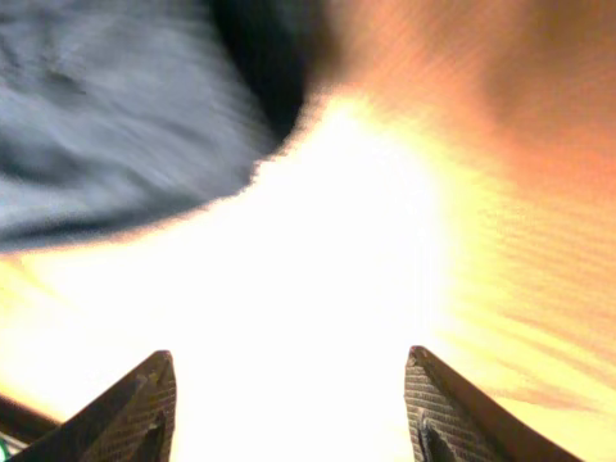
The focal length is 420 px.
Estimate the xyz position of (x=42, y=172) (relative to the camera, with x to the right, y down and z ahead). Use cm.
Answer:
(-11.4, -2.5, 17.2)

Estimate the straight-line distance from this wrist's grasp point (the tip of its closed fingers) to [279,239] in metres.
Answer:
0.079

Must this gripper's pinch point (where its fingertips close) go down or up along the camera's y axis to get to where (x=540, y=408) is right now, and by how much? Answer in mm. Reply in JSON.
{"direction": "down", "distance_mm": 39}

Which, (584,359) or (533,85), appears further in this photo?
(584,359)

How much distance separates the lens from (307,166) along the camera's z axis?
148 millimetres

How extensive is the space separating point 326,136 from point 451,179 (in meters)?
0.043

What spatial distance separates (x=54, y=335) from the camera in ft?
0.787

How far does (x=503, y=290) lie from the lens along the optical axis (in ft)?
0.505

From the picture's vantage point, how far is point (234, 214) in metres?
0.166

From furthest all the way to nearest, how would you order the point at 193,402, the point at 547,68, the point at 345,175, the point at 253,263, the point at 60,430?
1. the point at 193,402
2. the point at 253,263
3. the point at 345,175
4. the point at 547,68
5. the point at 60,430

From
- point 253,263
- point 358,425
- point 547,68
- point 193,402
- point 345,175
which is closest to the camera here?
point 547,68

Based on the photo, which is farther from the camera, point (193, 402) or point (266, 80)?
point (193, 402)

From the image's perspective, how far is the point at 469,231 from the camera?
14.6 centimetres

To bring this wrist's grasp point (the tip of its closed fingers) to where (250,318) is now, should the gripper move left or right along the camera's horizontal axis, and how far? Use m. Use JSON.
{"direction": "left", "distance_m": 0.022}

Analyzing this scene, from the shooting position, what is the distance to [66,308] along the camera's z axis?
8.84 inches

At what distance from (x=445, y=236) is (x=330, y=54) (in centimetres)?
7.3

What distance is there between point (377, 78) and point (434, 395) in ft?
0.305

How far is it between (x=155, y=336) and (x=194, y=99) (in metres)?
0.134

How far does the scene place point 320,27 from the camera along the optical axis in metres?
0.125

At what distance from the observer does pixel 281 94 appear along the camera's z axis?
0.137 meters

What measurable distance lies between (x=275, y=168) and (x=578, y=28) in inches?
3.82

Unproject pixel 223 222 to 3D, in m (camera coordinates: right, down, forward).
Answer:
(-0.035, -0.003, 0.169)

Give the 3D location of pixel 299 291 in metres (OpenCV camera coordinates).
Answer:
(-0.004, 0.026, 0.177)

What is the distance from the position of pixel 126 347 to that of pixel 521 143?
0.214 metres

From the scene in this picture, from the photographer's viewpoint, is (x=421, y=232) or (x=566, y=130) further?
(x=421, y=232)

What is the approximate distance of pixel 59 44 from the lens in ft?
0.478

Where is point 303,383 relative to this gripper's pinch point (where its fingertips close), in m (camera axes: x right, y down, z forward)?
(0.002, 0.041, 0.111)
